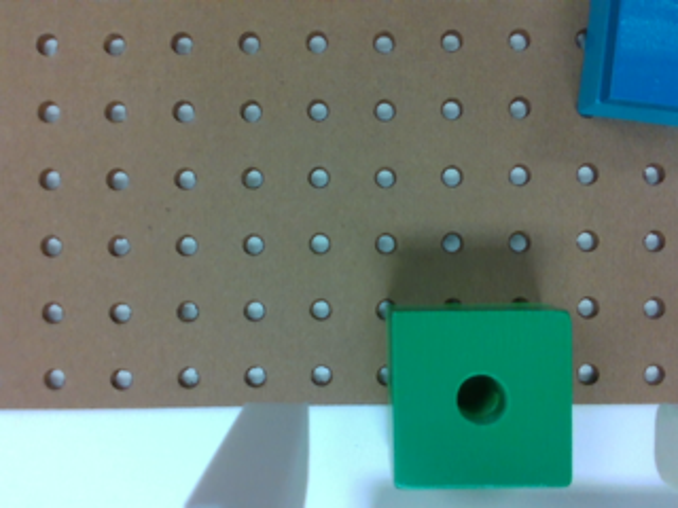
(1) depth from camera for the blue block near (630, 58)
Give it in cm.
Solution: Estimated at 21.2 centimetres.
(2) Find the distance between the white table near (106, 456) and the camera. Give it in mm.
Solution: Approximately 244 millimetres.
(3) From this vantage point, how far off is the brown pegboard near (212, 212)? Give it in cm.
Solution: About 24.1 centimetres.
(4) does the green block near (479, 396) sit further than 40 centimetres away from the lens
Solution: no
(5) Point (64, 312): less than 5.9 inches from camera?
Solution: no
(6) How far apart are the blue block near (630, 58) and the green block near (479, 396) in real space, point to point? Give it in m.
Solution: Roughly 0.124 metres in a straight line.
